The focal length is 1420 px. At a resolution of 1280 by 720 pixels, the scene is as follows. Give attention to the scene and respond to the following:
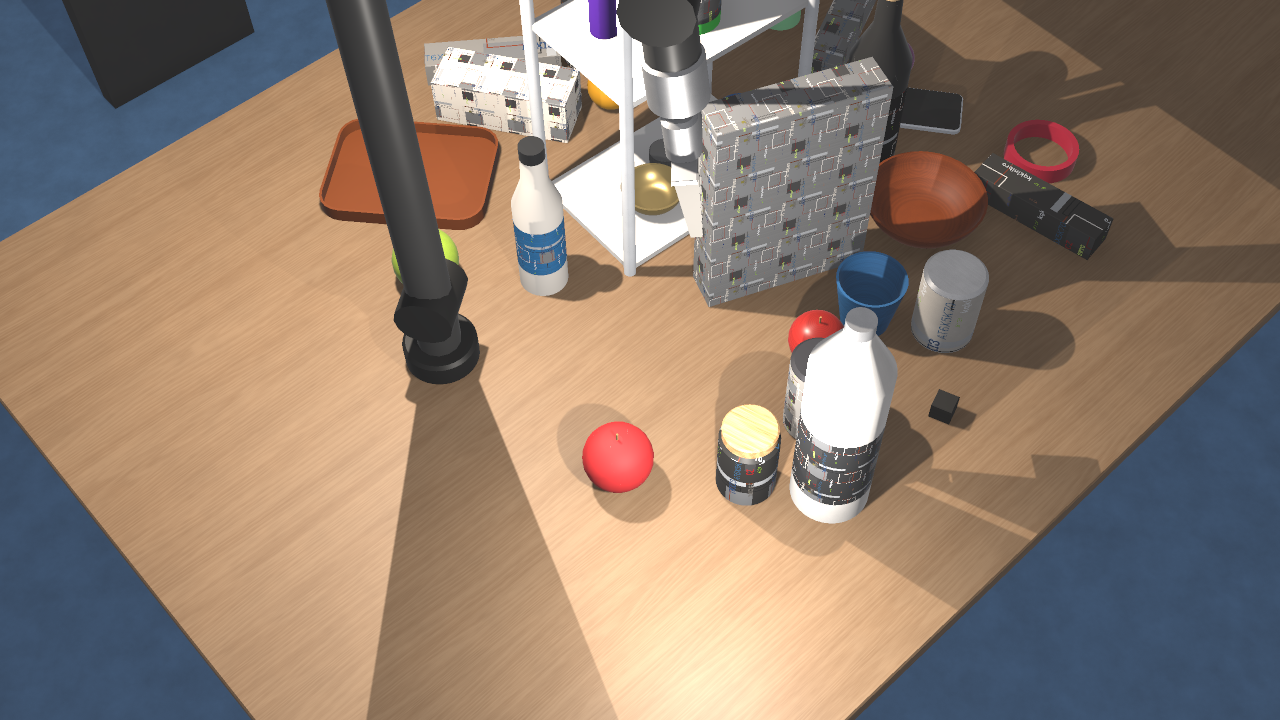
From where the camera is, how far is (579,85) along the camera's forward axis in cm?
189.3

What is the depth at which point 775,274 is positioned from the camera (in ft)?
5.665

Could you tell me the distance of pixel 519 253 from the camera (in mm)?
1697

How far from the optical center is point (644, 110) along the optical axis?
1.927 meters

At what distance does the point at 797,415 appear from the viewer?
5.171 ft

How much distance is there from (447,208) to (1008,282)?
2.338 ft

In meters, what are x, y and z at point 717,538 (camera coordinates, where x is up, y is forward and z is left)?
(-0.194, 1.545, -0.084)

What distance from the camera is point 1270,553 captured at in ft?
7.514

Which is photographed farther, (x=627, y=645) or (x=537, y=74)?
(x=537, y=74)

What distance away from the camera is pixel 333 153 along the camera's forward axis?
185.9 centimetres

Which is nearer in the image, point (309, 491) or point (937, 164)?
point (309, 491)

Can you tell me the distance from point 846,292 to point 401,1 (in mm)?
1730

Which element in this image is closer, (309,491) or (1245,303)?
(309,491)

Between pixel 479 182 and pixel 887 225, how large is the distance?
0.529m

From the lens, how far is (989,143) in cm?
188.6

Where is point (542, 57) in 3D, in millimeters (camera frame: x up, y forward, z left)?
(414, 1940, 133)

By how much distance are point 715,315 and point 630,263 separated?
0.123 metres
